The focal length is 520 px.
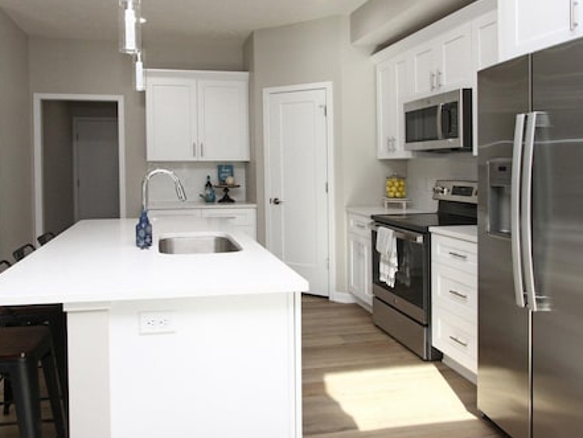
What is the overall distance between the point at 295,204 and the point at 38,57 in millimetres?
3174

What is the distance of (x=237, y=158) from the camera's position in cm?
569

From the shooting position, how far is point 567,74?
195cm

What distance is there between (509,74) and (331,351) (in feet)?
7.11

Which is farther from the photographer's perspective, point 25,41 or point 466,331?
point 25,41

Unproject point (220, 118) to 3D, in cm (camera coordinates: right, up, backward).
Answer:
(-79, 111, -562)

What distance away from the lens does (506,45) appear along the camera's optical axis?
2.63 m

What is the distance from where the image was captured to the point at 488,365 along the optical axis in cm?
252

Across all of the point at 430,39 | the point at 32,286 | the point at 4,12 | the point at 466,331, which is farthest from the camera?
the point at 4,12

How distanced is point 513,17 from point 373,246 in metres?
2.00

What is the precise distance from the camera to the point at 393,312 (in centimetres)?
387

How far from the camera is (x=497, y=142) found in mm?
2354

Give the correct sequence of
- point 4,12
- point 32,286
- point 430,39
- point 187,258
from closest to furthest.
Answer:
point 32,286, point 187,258, point 430,39, point 4,12

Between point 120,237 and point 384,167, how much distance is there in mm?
2913

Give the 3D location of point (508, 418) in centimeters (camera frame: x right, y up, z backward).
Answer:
(96, -89, -239)

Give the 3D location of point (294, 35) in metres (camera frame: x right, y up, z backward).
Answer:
(0.02, 1.85, -5.14)

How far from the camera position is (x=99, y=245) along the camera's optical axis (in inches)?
97.6

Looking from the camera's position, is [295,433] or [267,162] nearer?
[295,433]

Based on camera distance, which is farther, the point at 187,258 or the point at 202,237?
the point at 202,237

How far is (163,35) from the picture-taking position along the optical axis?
17.8ft

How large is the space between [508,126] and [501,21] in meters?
0.74

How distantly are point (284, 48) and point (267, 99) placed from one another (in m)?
0.54

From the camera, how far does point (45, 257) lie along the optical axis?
83.3 inches
